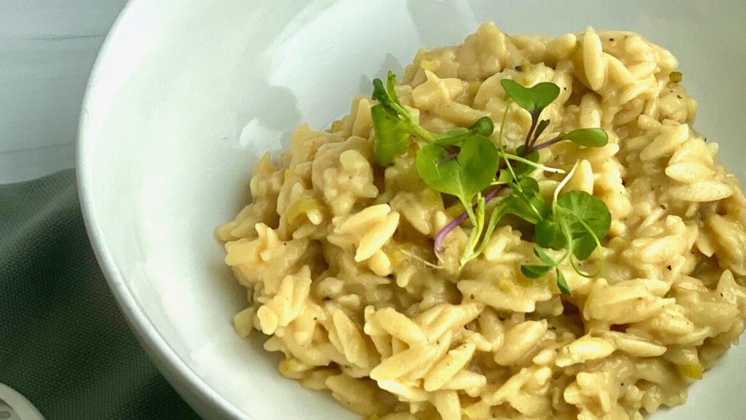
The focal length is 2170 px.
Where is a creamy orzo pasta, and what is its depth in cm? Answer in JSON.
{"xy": [500, 287], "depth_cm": 49.8}
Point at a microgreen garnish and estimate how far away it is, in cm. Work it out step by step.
Position in the image: (500, 179)
Edges: (375, 100), (601, 242)
Span in the image = √((601 − 375)² + (242 − 100)²) = 267 px
True span ≈ 6.2 cm
Depth = focal length × true span / span in the image = 2170 × 6.2 / 267 = 50.4 cm
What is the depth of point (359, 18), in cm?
59.0
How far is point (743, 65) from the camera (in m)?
0.58
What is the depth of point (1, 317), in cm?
53.4
